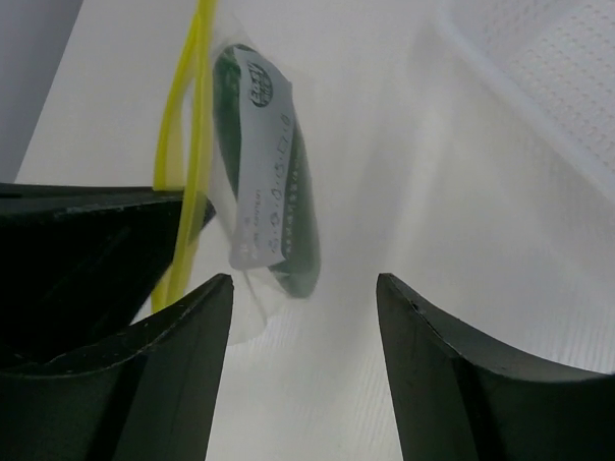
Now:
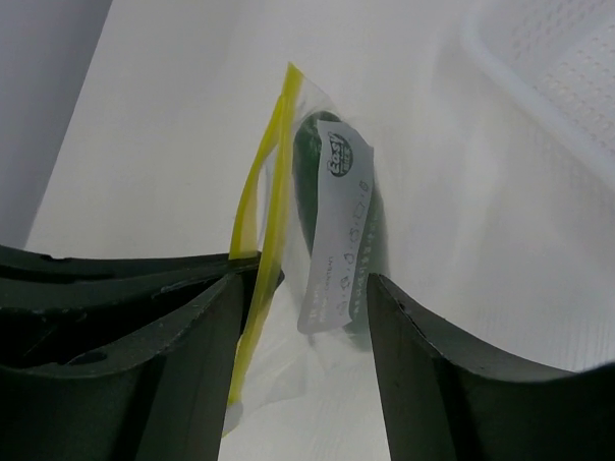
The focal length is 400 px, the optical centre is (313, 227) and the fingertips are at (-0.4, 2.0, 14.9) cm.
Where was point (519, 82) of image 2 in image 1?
[487, 61]
